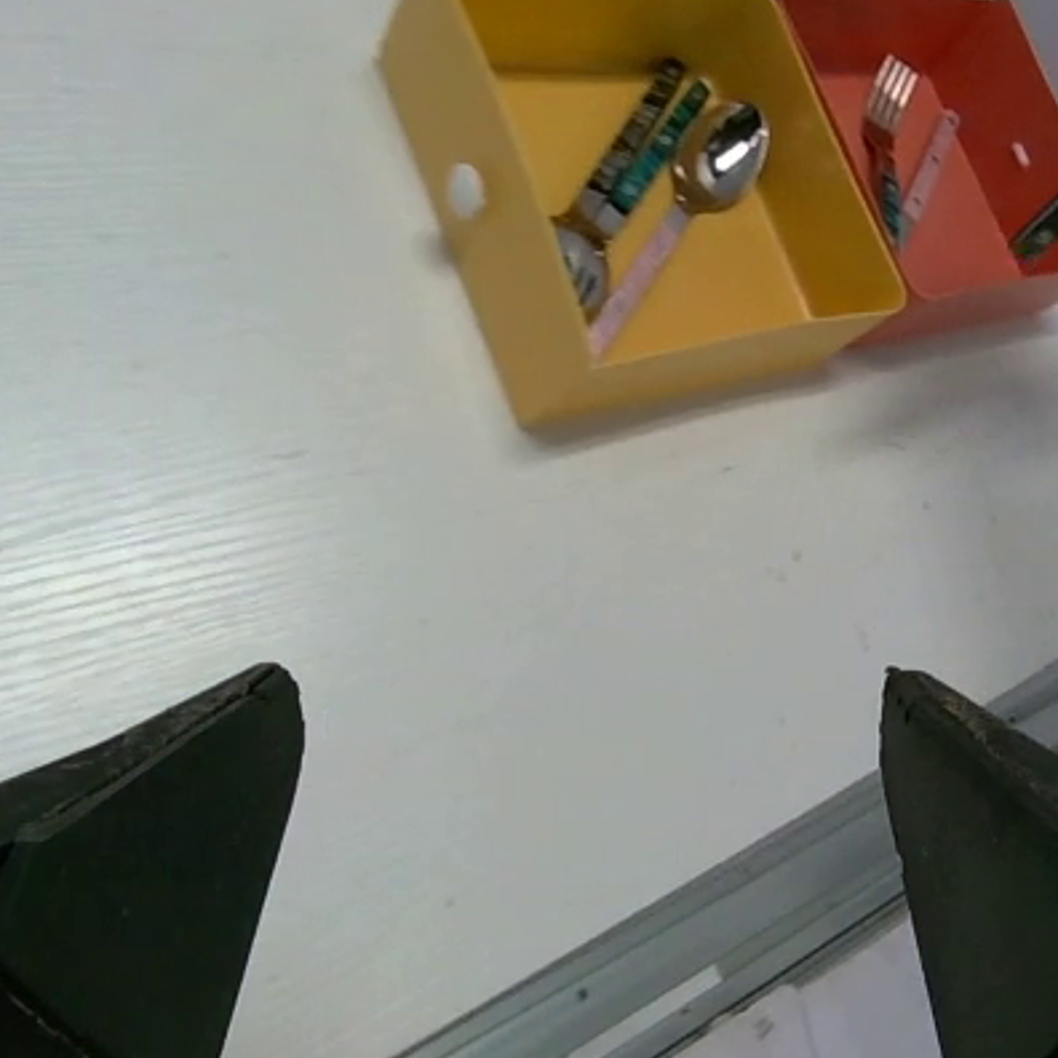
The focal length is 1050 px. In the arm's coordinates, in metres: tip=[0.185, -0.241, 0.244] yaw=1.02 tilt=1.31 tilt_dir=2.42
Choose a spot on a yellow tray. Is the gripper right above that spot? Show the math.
Yellow tray: at (516, 68)
Spot straight below the gripper: (225, 854)
Offset right in the image: about 0.078 m
Offset up in the image: about 0.366 m
Image right, in the arm's axes = (cos(yaw), sin(yaw)) = (cos(1.02), sin(1.02)) = (0.523, 0.852)
Image up, in the arm's axes = (-sin(yaw), cos(yaw)) = (-0.852, 0.523)
Move = offset right * image right + offset up * image up = 0.078 * (0.523, 0.852) + 0.366 * (-0.852, 0.523) = (-0.271, 0.258) m
Goal = tip + move = (0.185, -0.241) + (-0.271, 0.258) = (-0.086, 0.017) m
Distance to move = sqrt((-0.271)^2 + 0.258^2) = 0.374 m
Lined up (within 0.02 m)? 0.374 >= 0.02, so no
